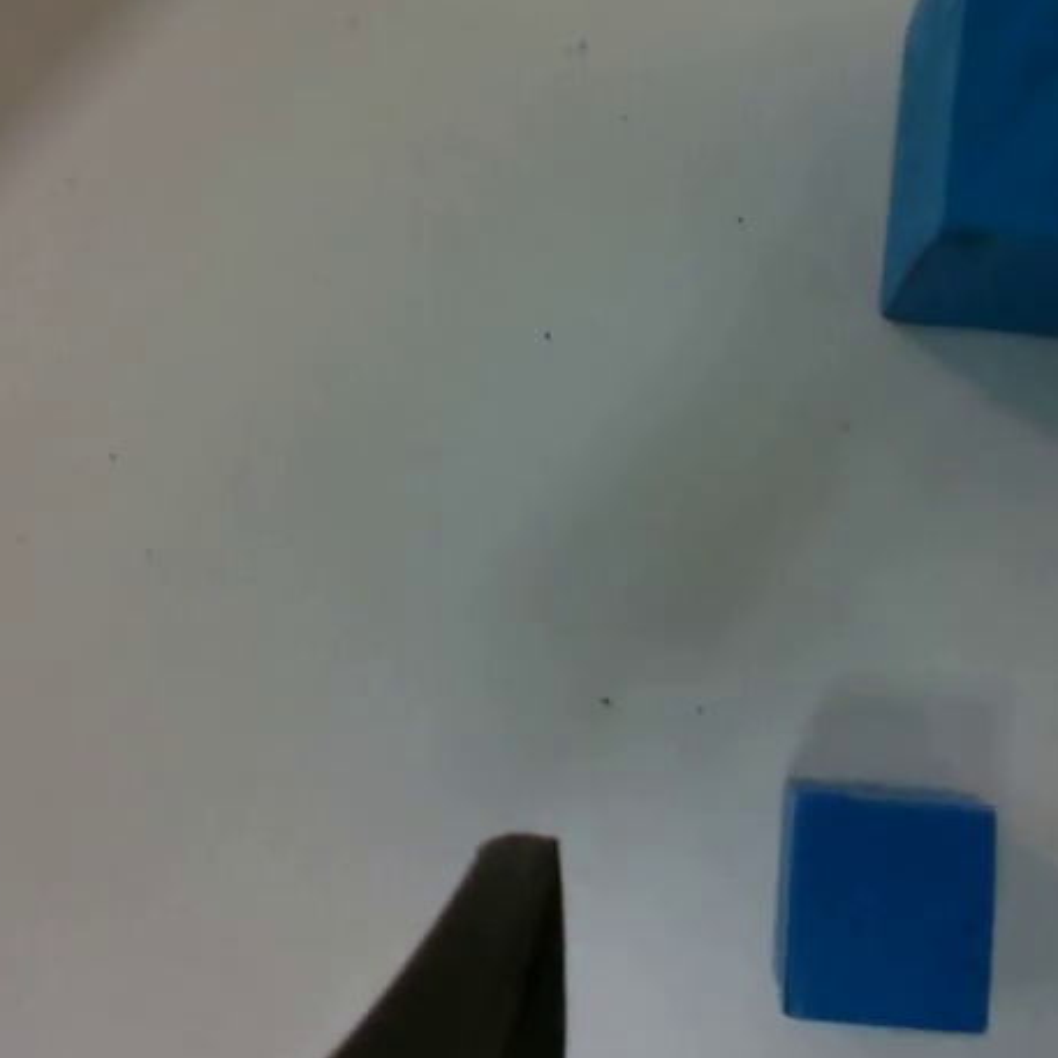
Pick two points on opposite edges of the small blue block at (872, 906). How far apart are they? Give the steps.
Real size ≈ 3.0 cm
Edges: (778, 900), (991, 914)
Size in pixels = √((991 - 778)² + (914 - 900)²) = 213 px
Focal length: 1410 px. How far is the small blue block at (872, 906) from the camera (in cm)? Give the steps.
Depth = focal length · real size / size in pixels = 1410 · 3.0 / 213 = 19.9 cm
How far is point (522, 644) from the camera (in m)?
0.231
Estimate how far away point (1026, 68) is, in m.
0.182
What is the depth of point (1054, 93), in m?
0.182
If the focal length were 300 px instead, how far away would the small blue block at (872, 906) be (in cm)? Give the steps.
Depth = focal length · real size / size in pixels = 300 · 3.0 / 213 = 4.2 cm
